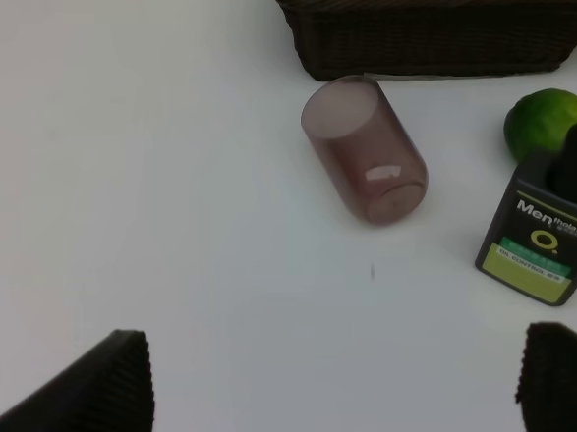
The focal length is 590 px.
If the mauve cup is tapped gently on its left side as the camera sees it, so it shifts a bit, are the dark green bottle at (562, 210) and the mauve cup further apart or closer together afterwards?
closer together
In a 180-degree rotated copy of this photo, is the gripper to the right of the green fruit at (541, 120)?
yes
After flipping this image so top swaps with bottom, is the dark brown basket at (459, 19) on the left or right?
right
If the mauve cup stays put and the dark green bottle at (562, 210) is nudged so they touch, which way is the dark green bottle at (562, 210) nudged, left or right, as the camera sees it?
left
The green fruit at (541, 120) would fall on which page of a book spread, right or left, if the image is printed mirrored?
left
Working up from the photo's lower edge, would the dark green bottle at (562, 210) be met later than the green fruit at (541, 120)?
no
